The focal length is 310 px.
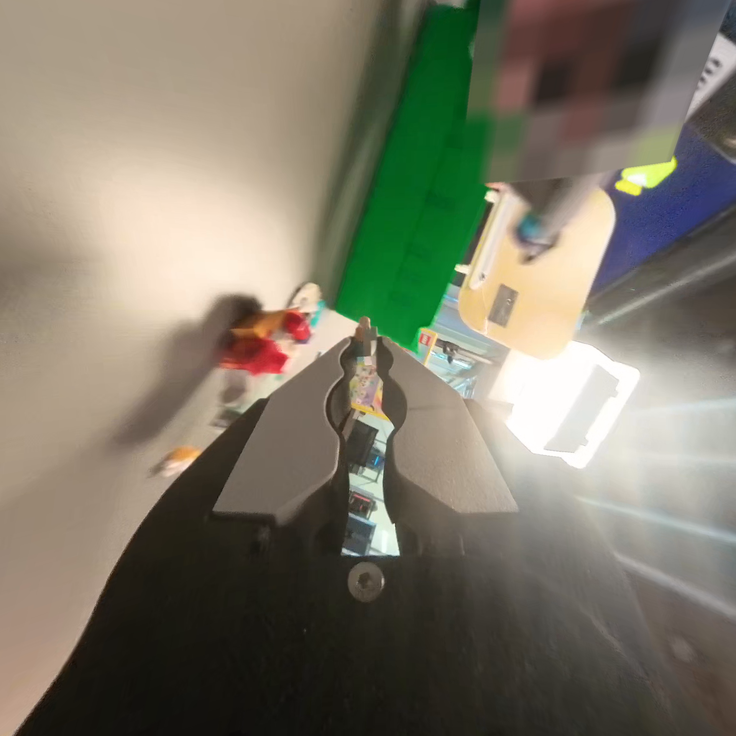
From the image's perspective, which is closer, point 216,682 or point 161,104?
point 216,682

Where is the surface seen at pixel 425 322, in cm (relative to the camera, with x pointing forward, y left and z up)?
(30.9, -5.8, 4.6)

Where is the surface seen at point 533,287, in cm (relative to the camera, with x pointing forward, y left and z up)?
(55.4, -29.7, 14.4)

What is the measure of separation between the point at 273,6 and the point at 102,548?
0.669ft

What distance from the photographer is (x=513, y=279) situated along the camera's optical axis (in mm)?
543

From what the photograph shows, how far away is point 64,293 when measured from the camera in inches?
2.91

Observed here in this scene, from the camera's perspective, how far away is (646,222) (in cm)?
141.1

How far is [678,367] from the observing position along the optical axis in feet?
9.037

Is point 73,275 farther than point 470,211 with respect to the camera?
No

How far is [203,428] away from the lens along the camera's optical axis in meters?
0.161

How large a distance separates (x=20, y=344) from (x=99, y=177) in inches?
1.66

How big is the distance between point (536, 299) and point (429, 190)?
14.73 inches

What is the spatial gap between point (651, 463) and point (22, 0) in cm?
308.9

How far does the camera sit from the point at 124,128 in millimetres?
73

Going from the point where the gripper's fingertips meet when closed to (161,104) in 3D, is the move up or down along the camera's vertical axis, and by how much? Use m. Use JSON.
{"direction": "up", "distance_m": 0.054}

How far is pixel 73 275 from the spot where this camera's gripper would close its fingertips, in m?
0.106

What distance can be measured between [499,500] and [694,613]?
3238mm

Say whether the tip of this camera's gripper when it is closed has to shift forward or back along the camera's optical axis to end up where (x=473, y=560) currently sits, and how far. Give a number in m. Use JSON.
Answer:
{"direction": "back", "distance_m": 0.098}

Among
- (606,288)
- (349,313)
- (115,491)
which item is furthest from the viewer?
(606,288)

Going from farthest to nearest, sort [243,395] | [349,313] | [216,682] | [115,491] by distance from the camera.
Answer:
[349,313] → [243,395] → [115,491] → [216,682]

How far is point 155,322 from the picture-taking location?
105 mm

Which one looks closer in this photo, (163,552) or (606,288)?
(163,552)

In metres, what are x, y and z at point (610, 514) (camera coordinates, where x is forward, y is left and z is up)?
(2.413, -1.895, -1.143)

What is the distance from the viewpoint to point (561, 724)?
0.037 metres

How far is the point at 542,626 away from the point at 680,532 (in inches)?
110.49

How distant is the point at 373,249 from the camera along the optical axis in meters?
0.306

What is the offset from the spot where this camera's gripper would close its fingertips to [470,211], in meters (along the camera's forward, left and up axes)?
(0.120, -0.091, 0.125)
